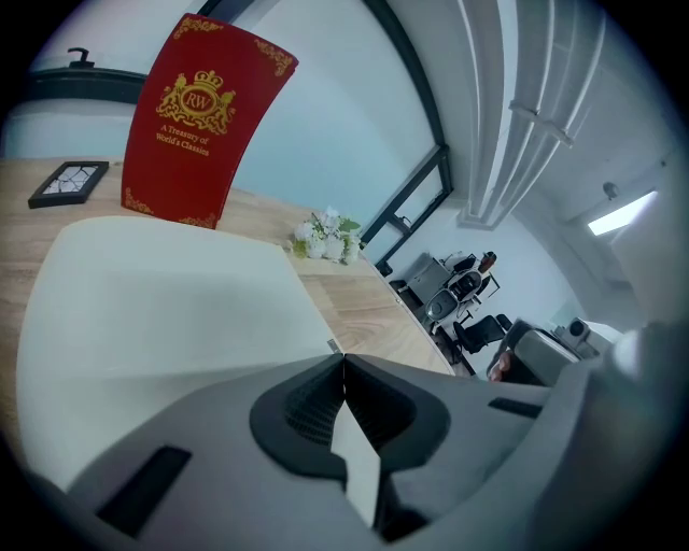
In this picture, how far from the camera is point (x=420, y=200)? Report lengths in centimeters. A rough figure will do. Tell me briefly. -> The camera is separated from point (x=420, y=200) by 179 cm.
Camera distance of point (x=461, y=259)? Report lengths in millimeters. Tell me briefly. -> Point (x=461, y=259) sits 2498 mm from the camera.
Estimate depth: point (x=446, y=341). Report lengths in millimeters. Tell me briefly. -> The distance from the camera to point (x=446, y=341) is 2479 mm.
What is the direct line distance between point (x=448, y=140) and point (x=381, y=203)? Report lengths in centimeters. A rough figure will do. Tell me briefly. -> Taking depth into account, point (x=448, y=140) and point (x=381, y=203) are 87 cm apart.
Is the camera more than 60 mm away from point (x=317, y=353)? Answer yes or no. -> Yes
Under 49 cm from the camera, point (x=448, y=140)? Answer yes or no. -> No
